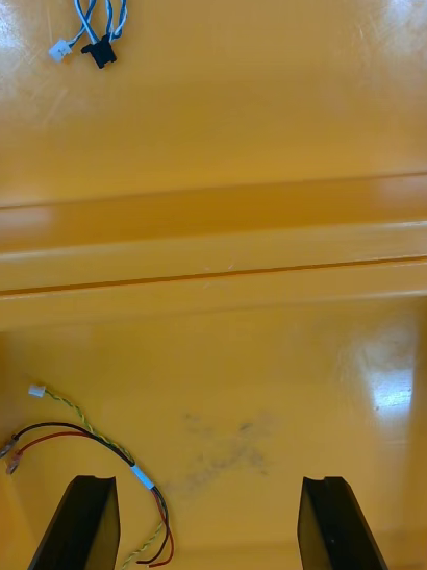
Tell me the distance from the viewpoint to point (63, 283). 15.2 cm.
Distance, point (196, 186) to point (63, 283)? 8.4 cm.
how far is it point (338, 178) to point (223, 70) 7.4 cm.
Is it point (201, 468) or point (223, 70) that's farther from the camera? Point (201, 468).
